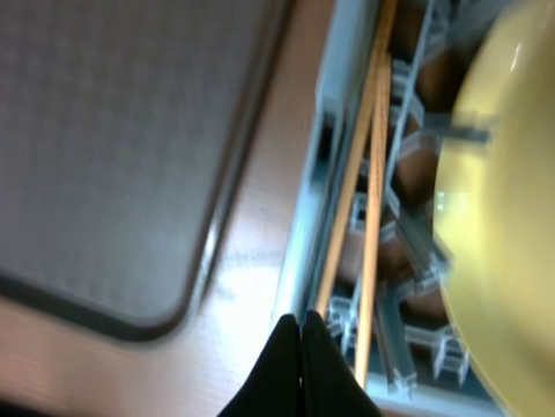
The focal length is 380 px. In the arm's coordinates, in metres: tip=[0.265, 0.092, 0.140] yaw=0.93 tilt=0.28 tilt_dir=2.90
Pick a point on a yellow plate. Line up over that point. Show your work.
Yellow plate: pixel (552, 196)
Going straight down, the gripper lands at: (309, 270)
Gap right in the image ≈ 0.123 m
Gap up in the image ≈ 0.023 m
Image right, in the arm's axes = (cos(yaw), sin(yaw)) = (cos(0.93), sin(0.93)) = (0.598, 0.802)
Image up, in the arm's axes = (-sin(yaw), cos(yaw)) = (-0.802, 0.598)
Move = gap right × image right + gap up × image up = 0.123 × (0.598, 0.802) + 0.023 × (-0.802, 0.598) = (0.055, 0.112) m
New position = tip + move = (0.265, 0.092) + (0.055, 0.112) = (0.320, 0.204) m
Distance to move = √(0.055² + 0.112²) = 0.125 m
Lined up to begin with (within 0.02 m)? 0.125 ≥ 0.02, so no
